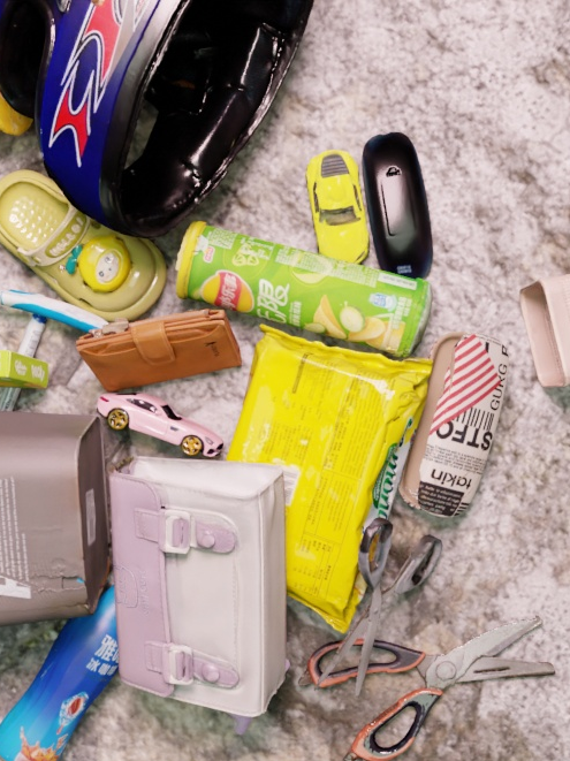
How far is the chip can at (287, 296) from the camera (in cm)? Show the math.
Edge pixels: (177, 256), (426, 322)
Real span across the view ~ 22.7 cm
Span in the image = sqrt((426 - 177)**2 + (322 - 256)**2) = 258 px
Focal length ~ 1060 px
Distance from the camera = focal length * real span / span in the image = 1060 * 22.7 / 258 = 93.3 cm
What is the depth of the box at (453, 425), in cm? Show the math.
Edge pixels: (479, 336), (433, 515)
Real span across the view ~ 16.3 cm
Span in the image = sqrt((479 - 433)**2 + (515 - 336)**2) = 185 px
Distance from the camera = focal length * real span / span in the image = 1060 * 16.3 / 185 = 93.4 cm
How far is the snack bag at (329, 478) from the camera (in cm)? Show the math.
Edge pixels: (413, 358), (341, 632)
Real span across the view ~ 24.9 cm
Span in the image = sqrt((413 - 341)**2 + (632 - 358)**2) = 283 px
Distance from the camera = focal length * real span / span in the image = 1060 * 24.9 / 283 = 93.3 cm
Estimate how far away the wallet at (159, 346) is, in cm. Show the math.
Edge pixels: (86, 363), (233, 333)
Real span across the view ~ 13.3 cm
Span in the image = sqrt((233 - 86)**2 + (363 - 333)**2) = 150 px
Distance from the camera = focal length * real span / span in the image = 1060 * 13.3 / 150 = 94.0 cm
